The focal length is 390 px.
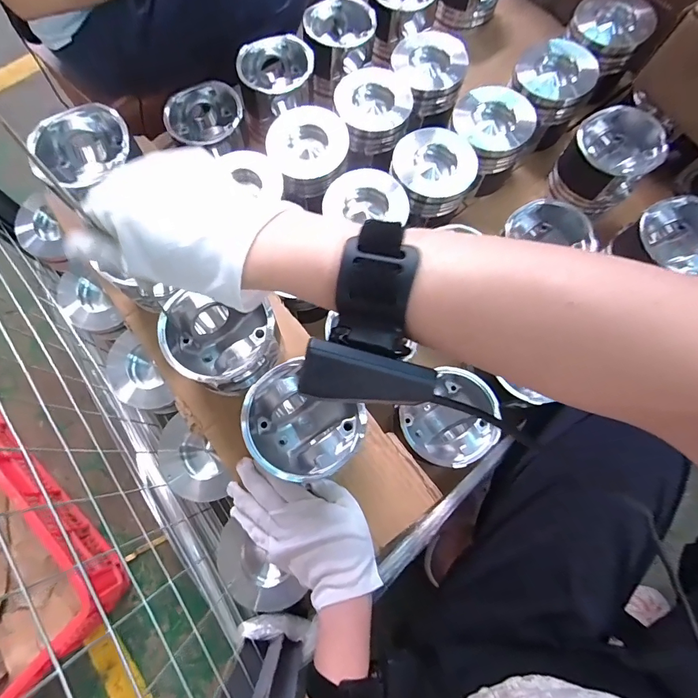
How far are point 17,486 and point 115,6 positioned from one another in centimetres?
81.2

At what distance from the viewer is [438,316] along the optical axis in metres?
0.191

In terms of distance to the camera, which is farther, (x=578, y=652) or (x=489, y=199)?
(x=489, y=199)

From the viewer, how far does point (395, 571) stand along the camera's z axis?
1.488 ft

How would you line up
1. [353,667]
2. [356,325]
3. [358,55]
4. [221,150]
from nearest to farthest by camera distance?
[356,325] < [353,667] < [221,150] < [358,55]

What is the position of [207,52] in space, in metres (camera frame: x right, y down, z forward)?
(-0.256, -0.524, 0.701)

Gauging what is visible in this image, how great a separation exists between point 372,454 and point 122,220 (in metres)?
0.341

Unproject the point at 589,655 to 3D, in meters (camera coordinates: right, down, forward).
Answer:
(0.230, 0.299, 0.396)

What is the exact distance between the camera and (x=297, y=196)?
1.966ft

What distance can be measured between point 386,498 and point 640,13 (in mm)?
792

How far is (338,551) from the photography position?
38.2 centimetres

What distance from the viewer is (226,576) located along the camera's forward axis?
0.412 metres

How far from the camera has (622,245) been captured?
0.579 meters

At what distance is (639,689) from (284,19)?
0.996m

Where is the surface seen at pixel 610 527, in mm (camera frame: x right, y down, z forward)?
(252, 176, 405)

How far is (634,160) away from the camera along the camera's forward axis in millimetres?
594

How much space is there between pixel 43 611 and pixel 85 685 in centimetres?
15.8

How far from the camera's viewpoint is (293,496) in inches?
15.81

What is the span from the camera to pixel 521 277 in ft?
0.573

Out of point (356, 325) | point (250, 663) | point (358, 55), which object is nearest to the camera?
point (356, 325)

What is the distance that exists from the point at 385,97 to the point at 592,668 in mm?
722

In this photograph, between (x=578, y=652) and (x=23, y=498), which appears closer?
(x=578, y=652)
